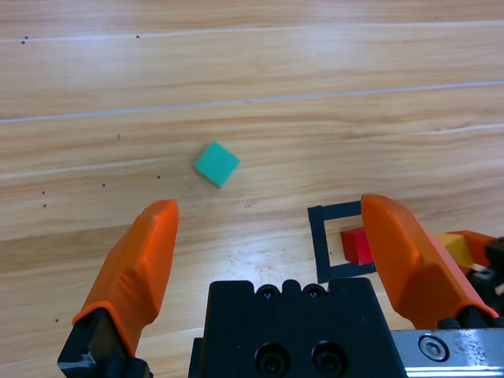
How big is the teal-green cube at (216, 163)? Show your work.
Actual size ~ 4.1 cm
Edges: (203, 153), (230, 174)
Size in pixels = sqrt((230 - 203)**2 + (174 - 153)**2) = 34 px
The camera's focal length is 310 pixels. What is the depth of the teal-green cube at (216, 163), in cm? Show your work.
Depth = focal length * actual size / size in pixels = 310 * 4.1 / 34 = 37.4 cm
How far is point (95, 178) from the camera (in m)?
0.383
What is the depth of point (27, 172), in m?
0.372
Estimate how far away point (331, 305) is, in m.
0.074
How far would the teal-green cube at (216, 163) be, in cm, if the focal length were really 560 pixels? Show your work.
Depth = focal length * actual size / size in pixels = 560 * 4.1 / 34 = 67.5 cm
